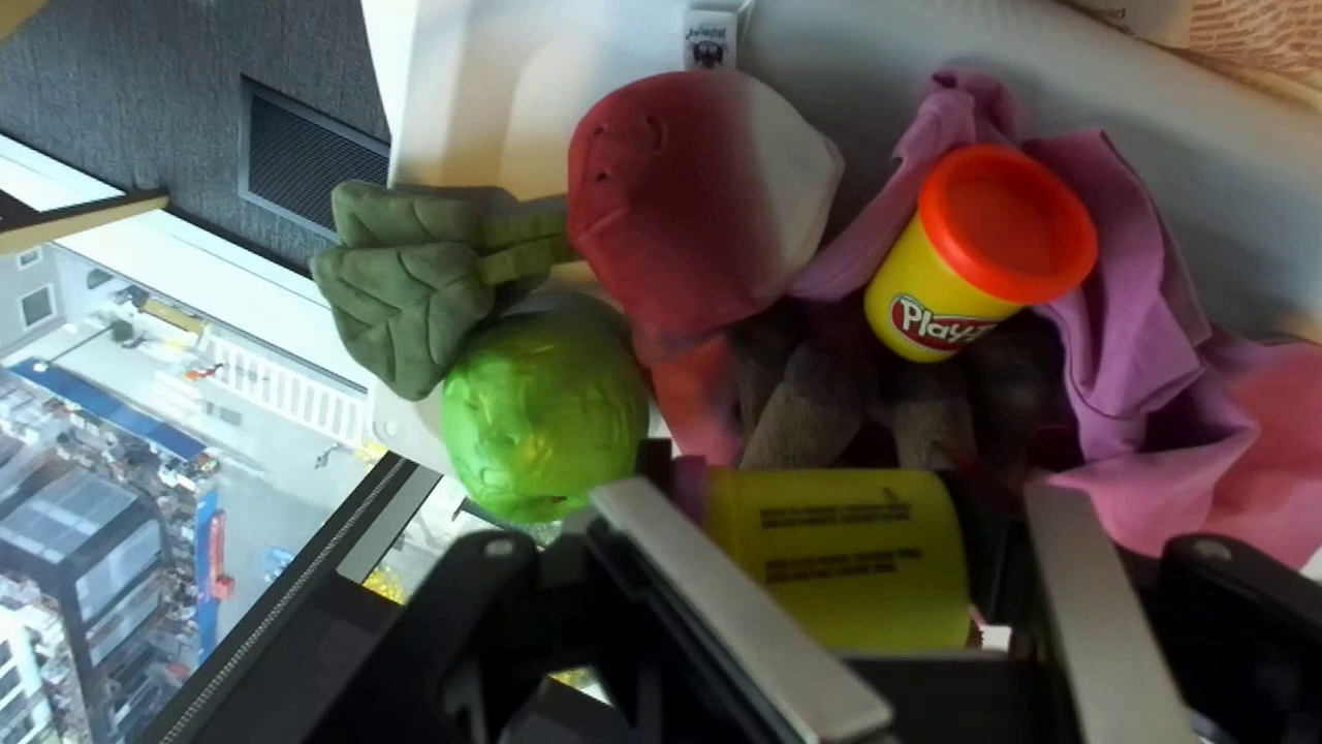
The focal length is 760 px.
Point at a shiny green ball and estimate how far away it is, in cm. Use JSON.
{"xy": [547, 414], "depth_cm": 25.7}
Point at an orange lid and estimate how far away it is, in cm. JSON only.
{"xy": [1006, 222], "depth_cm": 21.0}
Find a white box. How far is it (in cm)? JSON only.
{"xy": [889, 92], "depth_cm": 23.0}
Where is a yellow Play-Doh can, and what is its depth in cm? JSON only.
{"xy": [837, 558], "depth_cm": 13.1}
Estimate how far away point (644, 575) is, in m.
0.105
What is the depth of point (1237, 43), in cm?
20.0
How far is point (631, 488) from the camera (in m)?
0.124
